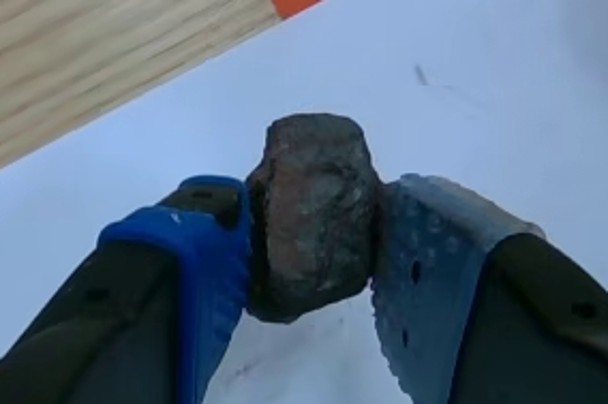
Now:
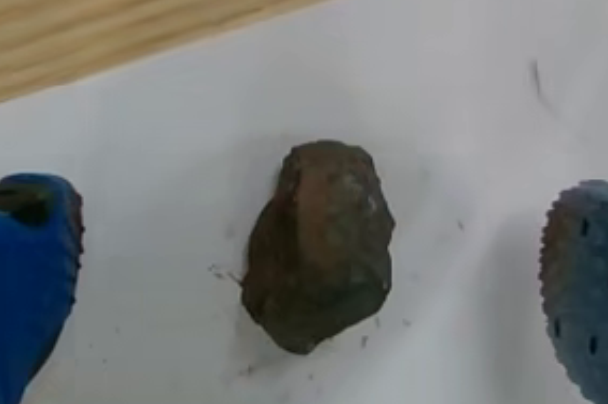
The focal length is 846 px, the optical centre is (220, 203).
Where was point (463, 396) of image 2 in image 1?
hidden
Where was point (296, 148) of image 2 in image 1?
moved
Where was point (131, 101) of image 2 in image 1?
[88, 158]
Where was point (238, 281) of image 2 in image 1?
hidden
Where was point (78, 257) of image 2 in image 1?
hidden
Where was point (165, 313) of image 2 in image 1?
hidden
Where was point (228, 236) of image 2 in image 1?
hidden
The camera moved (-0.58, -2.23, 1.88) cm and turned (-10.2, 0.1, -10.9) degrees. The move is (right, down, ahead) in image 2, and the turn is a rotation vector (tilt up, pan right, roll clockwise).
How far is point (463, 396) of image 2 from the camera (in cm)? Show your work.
In image 1: hidden, so can't triangulate
Depth ≈ 13.4 cm
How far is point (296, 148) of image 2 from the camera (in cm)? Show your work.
In image 1: it moved, so can't triangulate
Depth ≈ 11.9 cm
